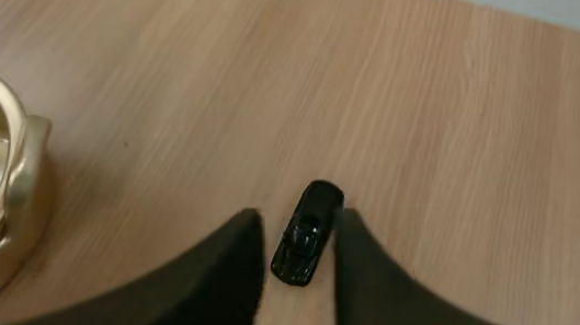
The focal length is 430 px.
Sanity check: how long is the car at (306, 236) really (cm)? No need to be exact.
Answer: I'd put the car at (306, 236) at 7cm.
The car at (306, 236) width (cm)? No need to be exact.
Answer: I'd say 3cm.
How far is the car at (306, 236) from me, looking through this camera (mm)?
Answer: The car at (306, 236) sits about 266mm away.
